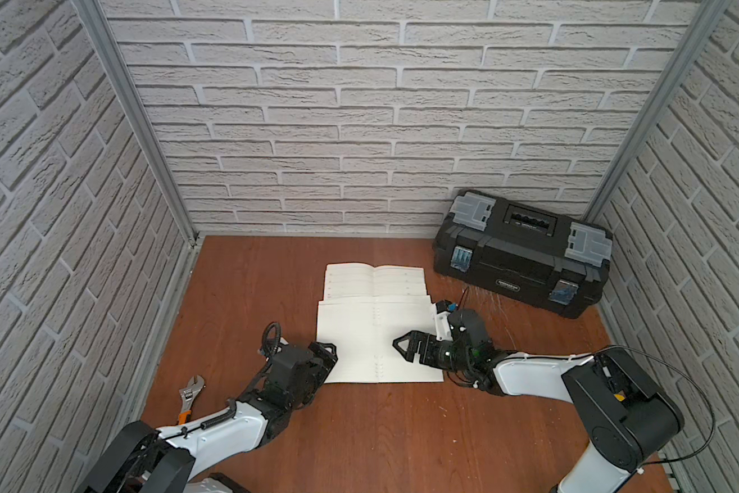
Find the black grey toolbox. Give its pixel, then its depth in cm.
(549, 262), 94.9 cm
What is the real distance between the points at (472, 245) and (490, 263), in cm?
6.3
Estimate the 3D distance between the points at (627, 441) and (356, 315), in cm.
65.1
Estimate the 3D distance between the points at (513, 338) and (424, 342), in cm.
29.9
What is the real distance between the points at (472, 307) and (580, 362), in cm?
55.0
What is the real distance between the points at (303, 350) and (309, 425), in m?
0.245
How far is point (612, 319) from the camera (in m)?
1.108
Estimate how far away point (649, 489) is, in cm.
80.0
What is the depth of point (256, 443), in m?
0.621
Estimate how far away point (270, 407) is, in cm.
67.0
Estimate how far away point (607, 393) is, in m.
0.497
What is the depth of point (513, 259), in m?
0.974
